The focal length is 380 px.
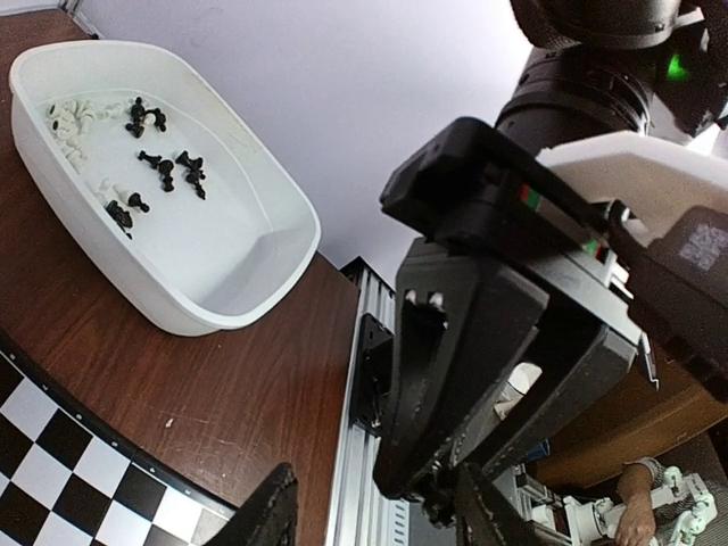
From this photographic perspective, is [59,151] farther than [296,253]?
No

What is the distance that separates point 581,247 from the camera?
0.294ft

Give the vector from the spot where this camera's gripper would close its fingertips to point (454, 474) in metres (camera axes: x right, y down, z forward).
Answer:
(0.024, 0.007, 0.016)

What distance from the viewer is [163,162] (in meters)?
0.39

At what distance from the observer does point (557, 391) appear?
0.316 feet

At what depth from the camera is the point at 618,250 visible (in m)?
0.09

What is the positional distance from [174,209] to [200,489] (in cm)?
29.6

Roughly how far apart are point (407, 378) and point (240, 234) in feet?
1.28

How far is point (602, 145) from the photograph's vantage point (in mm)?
70

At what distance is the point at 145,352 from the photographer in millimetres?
283

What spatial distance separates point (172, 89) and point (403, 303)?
0.49m

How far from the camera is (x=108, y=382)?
0.794ft

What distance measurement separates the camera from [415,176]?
0.10m

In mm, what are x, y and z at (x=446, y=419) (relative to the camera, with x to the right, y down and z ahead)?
(19, 35, 95)

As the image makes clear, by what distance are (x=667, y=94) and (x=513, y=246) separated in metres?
0.13

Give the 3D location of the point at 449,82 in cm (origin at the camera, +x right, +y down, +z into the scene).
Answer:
(10.8, -28.8, 48.8)

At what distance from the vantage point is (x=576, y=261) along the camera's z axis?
0.09 metres

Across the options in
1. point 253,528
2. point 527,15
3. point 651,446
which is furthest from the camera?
point 651,446

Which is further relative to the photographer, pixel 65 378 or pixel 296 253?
pixel 296 253

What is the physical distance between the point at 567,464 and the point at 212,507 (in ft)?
8.87

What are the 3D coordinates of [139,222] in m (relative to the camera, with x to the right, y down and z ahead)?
(-0.240, -0.064, 0.339)

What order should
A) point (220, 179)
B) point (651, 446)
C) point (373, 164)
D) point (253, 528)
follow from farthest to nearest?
point (651, 446)
point (373, 164)
point (220, 179)
point (253, 528)

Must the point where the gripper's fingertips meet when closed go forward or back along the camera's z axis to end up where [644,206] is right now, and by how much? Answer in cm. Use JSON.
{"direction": "back", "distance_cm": 2.4}

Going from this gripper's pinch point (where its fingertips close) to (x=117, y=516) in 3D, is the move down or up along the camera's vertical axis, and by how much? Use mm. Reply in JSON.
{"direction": "down", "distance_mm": 99}

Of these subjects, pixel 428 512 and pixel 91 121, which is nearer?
pixel 428 512

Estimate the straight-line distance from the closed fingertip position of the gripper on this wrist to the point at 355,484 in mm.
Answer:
341

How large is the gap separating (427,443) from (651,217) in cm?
8.0
